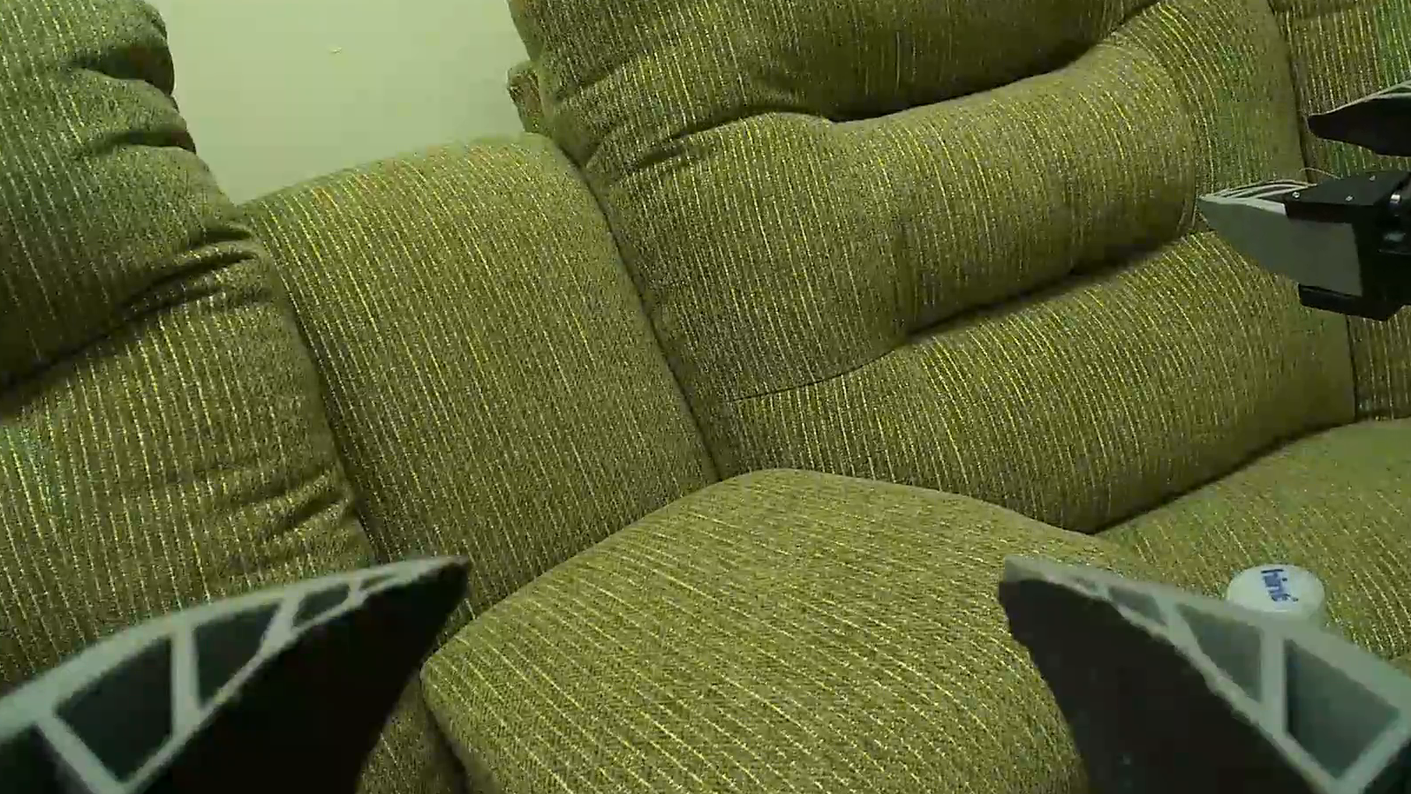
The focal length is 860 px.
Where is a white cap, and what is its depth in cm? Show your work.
Position in the image: (1289, 589)
Edges: (1231, 580), (1325, 595)
Apparent span = sqrt((1325 - 1231)^2 + (595 - 580)^2) = 95 px
Physical span ≈ 3.3 cm
Depth = focal length * physical span / apparent span = 860 * 3.3 / 95 = 29.9 cm
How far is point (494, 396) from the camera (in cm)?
66.2
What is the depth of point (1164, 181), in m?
0.749
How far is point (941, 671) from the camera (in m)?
0.365
